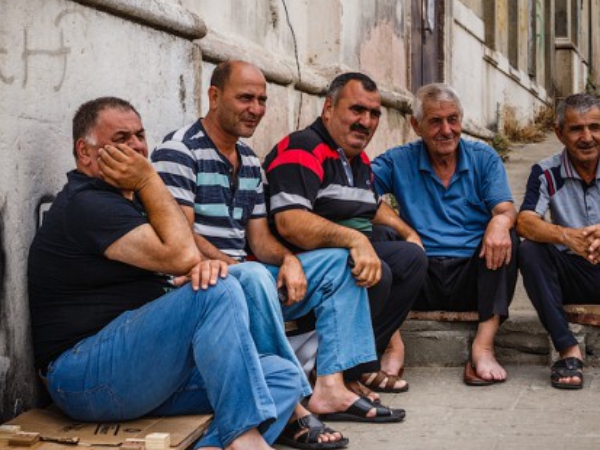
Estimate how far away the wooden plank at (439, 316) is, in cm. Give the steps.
Endpoints: (408, 316), (478, 317)
Actual span ≈ 35.4 cm
Span in the image = sqrt((478 - 408)^2 + (317 - 316)^2) = 70 px
Focal length ≈ 1130 px
Depth = focal length * actual span / span in the image = 1130 * 35.4 / 70 = 571.5 cm
